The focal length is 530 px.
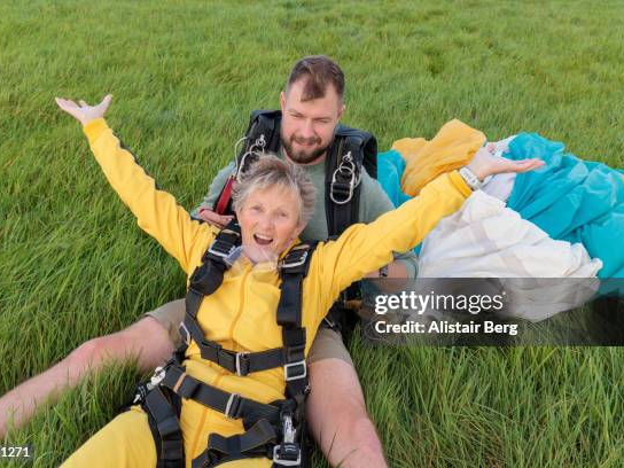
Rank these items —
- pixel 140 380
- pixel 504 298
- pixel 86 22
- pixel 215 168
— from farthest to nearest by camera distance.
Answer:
1. pixel 86 22
2. pixel 215 168
3. pixel 504 298
4. pixel 140 380

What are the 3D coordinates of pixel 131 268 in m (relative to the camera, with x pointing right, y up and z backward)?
(-1.06, -0.20, -3.07)

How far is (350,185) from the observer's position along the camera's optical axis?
2846mm

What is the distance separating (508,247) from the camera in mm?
3214

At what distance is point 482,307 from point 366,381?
0.94 m

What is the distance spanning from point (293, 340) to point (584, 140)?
14.3 feet

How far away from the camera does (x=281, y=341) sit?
231 cm

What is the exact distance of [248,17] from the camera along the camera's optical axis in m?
8.61

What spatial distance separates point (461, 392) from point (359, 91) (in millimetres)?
4534

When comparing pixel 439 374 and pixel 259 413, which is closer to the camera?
pixel 259 413

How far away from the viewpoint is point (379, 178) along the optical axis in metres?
4.21

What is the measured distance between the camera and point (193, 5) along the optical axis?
30.0 ft

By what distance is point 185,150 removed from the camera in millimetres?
4446

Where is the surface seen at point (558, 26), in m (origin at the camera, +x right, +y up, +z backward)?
(4.25, 3.58, -9.28)

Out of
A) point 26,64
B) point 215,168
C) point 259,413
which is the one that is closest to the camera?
point 259,413

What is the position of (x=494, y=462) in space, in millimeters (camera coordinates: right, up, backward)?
(734, -919, -2149)

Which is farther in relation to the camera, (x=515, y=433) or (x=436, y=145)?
(x=436, y=145)

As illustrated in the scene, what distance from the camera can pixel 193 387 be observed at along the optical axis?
2.13 metres

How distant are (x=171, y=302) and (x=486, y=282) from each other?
72.0 inches

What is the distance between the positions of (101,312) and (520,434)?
2.12m

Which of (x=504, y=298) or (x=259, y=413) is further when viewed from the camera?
(x=504, y=298)

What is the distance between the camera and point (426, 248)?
3.58 metres

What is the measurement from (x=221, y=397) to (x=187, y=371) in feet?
0.79
